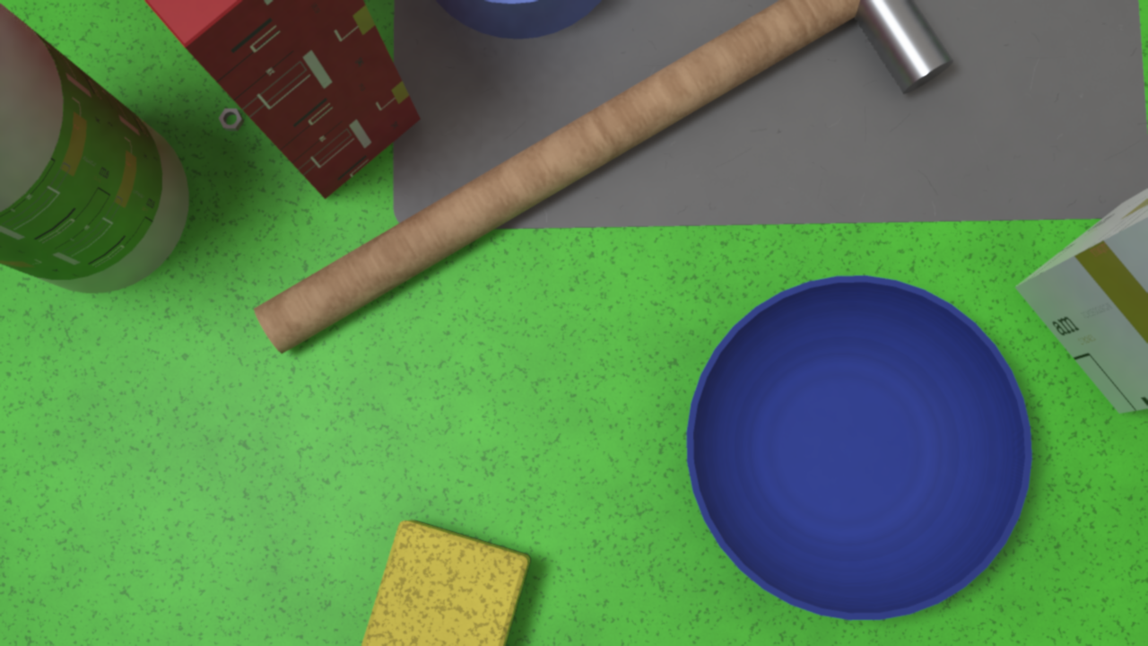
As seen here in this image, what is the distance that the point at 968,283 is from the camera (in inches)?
25.57

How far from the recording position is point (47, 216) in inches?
20.98

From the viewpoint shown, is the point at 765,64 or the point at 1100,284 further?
the point at 765,64

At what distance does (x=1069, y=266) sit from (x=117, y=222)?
0.399 meters

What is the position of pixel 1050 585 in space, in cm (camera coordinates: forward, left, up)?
(63.1, -21.6, -11.9)

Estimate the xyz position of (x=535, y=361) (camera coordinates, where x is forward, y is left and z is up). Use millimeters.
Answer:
(649, 18, -18)

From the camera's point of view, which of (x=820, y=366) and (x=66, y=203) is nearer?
(x=66, y=203)

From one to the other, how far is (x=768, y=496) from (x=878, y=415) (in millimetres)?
63

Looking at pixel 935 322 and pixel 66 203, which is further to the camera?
pixel 935 322

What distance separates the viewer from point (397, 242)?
0.631 meters

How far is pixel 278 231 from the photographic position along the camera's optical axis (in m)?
0.660

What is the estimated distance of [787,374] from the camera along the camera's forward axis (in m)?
0.640

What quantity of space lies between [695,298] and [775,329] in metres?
0.044

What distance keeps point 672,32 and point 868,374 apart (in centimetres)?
18.8

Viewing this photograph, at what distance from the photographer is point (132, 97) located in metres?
0.670

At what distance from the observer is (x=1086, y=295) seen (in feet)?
1.906

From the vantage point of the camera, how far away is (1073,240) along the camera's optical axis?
0.651 metres
